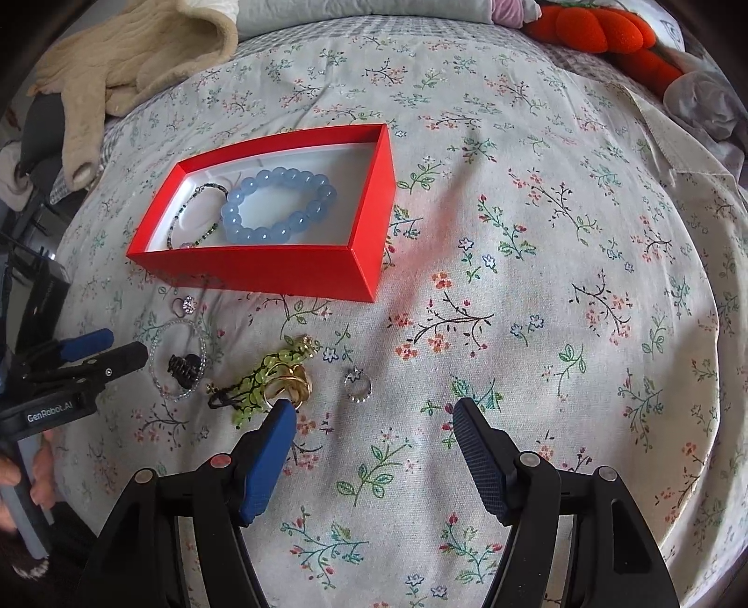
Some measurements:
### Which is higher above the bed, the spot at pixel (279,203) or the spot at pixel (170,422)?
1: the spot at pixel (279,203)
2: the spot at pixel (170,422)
1

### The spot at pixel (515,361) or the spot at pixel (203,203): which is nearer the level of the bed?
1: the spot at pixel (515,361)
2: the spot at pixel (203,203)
1

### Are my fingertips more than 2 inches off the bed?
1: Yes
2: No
2

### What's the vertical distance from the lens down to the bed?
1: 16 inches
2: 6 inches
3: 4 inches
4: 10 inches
2

